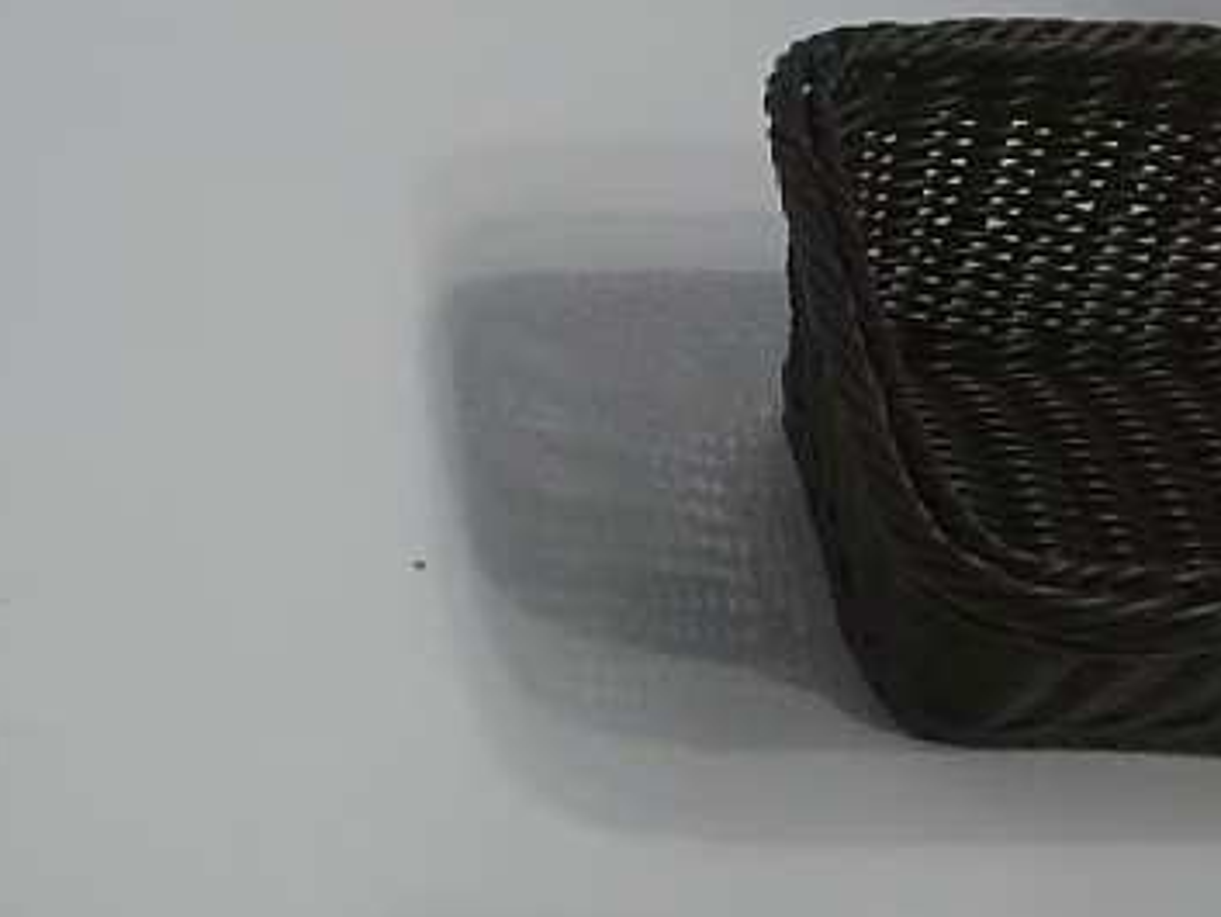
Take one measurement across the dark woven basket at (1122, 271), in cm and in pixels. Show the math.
Physical size ≈ 18.6 cm
Edge pixels: (1108, 25), (1108, 745)
Size in the image = 745 − 25 = 720 px
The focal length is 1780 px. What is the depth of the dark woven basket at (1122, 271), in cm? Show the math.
Distance = focal length × physical size ÷ size in the image = 1780 × 18.6 ÷ 720 = 46.0 cm
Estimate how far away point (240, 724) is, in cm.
43.6
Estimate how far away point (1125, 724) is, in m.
0.43
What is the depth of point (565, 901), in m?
0.41
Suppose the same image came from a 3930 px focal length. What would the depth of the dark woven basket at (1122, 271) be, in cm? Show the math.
Distance = focal length × physical size ÷ size in the image = 3930 × 18.6 ÷ 720 = 101.5 cm
